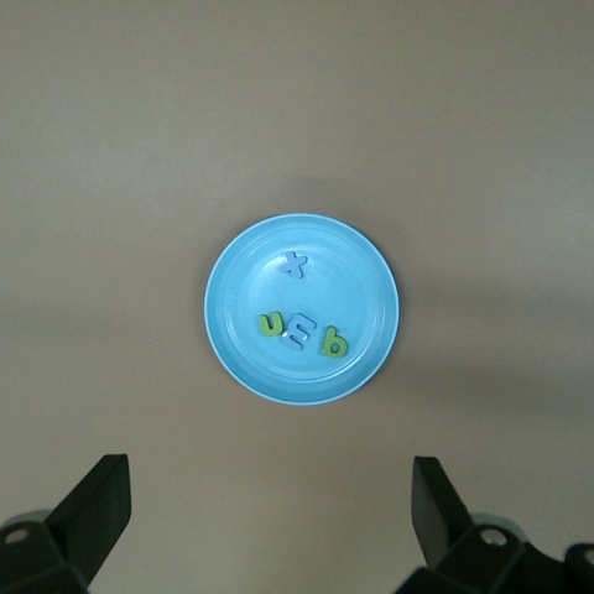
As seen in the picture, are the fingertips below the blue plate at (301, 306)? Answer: Yes.
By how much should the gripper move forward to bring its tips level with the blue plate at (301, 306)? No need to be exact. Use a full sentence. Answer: Only counting the approach direction, the blue plate at (301, 306) is forward of the fingertip plane by 35cm.
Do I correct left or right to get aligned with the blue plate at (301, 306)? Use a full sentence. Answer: The lateral correction needed for the blue plate at (301, 306) is to the right.
